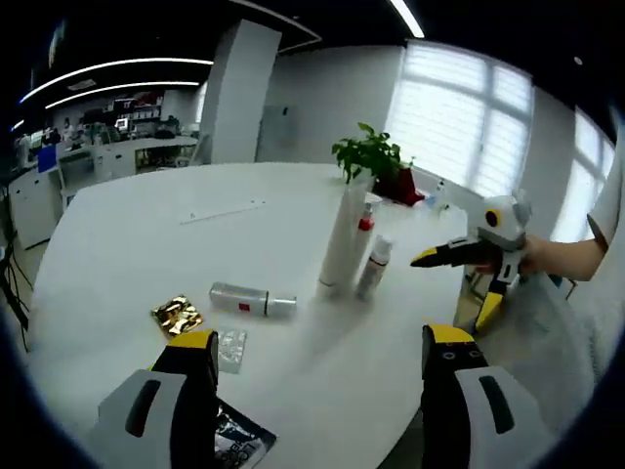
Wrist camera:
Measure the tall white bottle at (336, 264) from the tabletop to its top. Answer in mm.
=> 185
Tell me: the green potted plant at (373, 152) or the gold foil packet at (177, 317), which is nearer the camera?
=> gold foil packet
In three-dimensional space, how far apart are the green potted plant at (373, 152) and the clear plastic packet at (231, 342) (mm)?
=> 960
